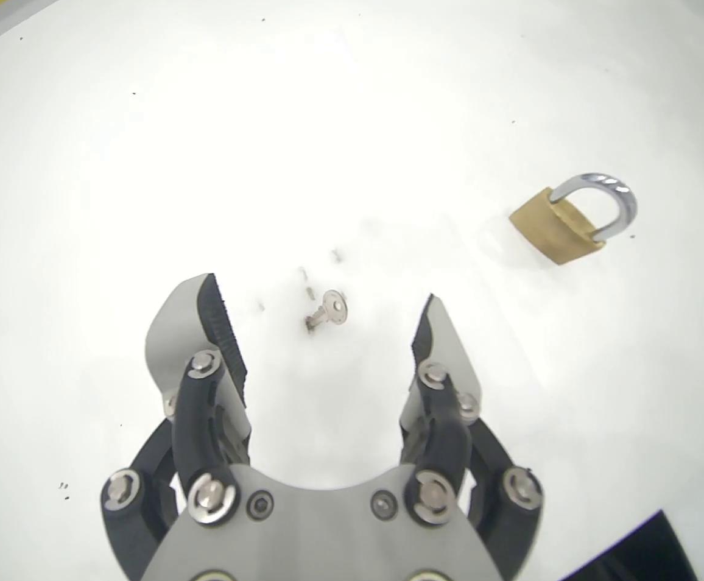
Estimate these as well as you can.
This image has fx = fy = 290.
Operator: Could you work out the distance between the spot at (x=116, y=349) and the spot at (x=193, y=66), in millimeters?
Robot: 219
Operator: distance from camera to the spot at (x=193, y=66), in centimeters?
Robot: 21.4
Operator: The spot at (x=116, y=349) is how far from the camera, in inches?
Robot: 6.9
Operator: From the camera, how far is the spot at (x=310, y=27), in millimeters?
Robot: 224
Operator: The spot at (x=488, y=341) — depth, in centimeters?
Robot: 18.3
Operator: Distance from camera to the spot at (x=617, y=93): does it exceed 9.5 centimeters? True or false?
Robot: True
